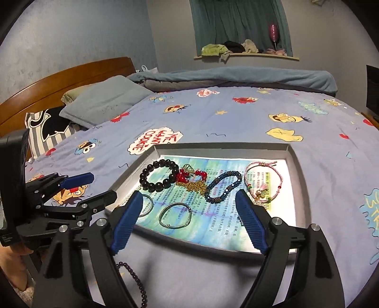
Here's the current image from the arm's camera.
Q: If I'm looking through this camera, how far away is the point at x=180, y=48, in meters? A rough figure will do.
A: 1.86 m
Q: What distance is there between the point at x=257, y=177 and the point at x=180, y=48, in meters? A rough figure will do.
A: 2.41 m
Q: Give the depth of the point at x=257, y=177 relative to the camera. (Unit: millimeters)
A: 218 mm
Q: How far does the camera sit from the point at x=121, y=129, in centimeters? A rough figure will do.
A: 56 cm
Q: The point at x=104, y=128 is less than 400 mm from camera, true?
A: nope
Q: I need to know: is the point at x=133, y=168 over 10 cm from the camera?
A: yep
